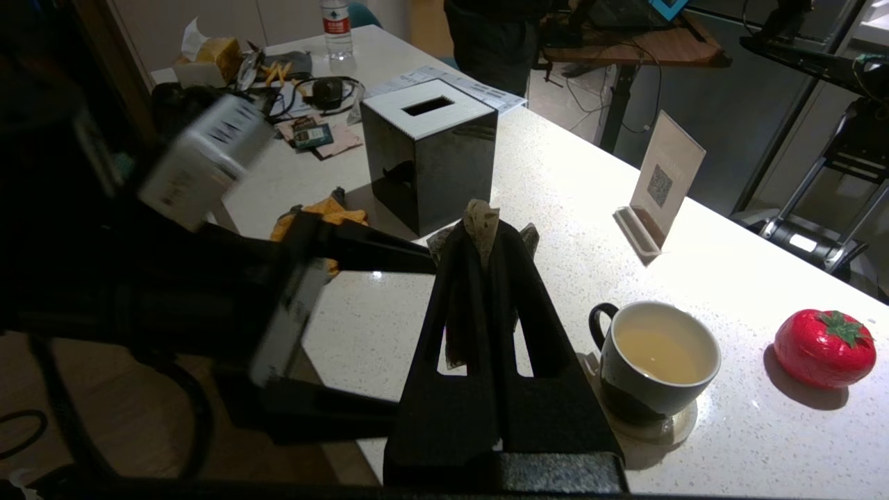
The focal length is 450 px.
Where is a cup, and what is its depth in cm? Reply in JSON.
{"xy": [660, 389], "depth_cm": 35.8}
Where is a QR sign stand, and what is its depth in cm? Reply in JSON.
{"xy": [660, 187], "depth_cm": 59.3}
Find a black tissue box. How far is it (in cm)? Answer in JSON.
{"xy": [430, 153], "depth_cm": 56.8}
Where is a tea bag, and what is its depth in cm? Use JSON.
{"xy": [481, 219], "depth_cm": 11.8}
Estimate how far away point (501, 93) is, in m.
0.976
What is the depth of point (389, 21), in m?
2.420
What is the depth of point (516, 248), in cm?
11.3
